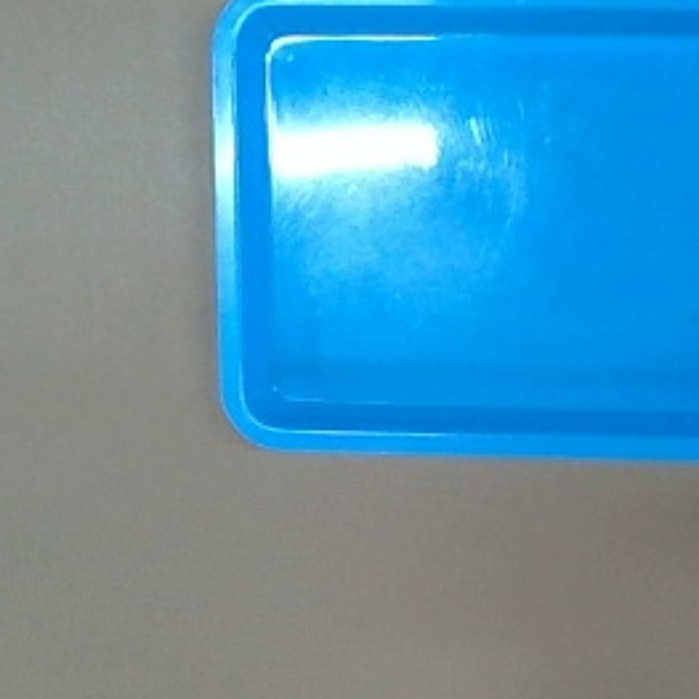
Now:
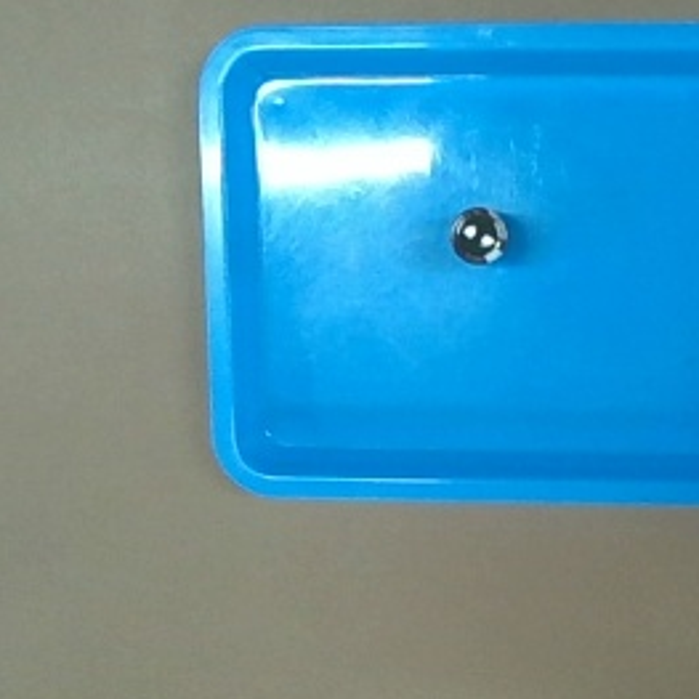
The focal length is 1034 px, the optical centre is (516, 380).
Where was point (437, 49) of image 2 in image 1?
[447, 6]
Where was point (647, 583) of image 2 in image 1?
[649, 541]
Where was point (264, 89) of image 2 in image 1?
[276, 45]
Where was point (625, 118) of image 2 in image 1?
[633, 78]
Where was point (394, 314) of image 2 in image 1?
[402, 271]
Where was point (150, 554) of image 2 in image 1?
[156, 508]
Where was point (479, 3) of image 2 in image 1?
out of view
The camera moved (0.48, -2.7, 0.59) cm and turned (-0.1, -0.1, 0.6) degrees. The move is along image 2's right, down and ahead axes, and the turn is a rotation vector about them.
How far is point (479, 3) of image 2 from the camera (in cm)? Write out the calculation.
In image 1: out of view, so can't triangulate
Depth by eye ≈ 57.9 cm
